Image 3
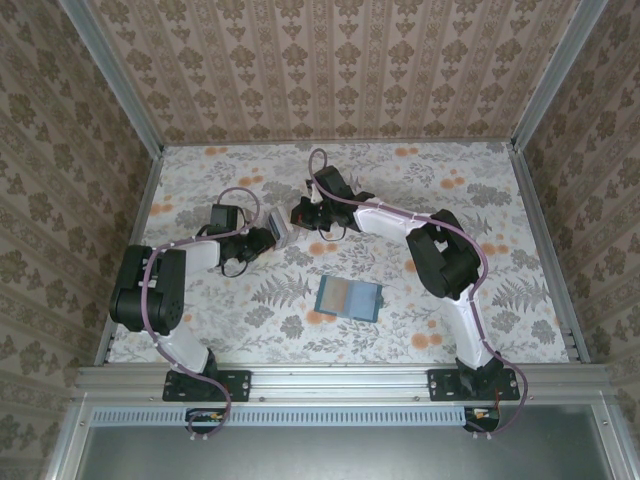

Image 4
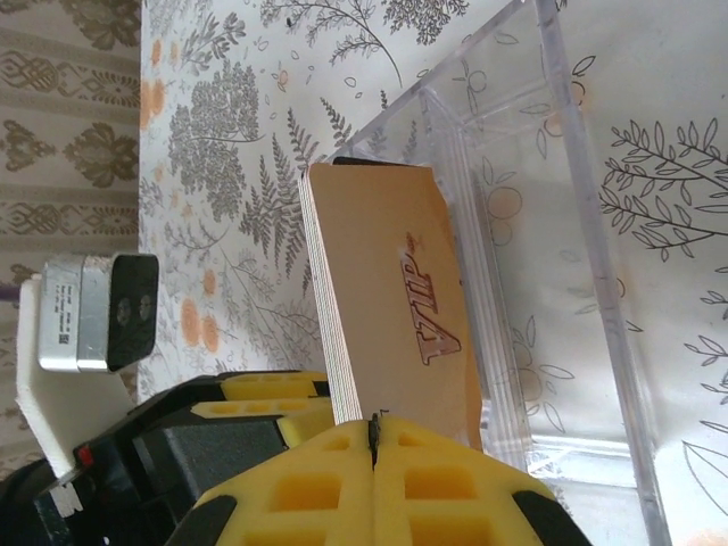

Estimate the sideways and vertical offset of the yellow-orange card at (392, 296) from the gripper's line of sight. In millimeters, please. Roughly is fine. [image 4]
To center the yellow-orange card at (392, 296) on the tool axis, the gripper moves 6 mm right and 13 mm up.
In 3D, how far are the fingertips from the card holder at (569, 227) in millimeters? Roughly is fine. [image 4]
Measured at the fingertips, my distance to the card holder at (569, 227) is 89 mm.
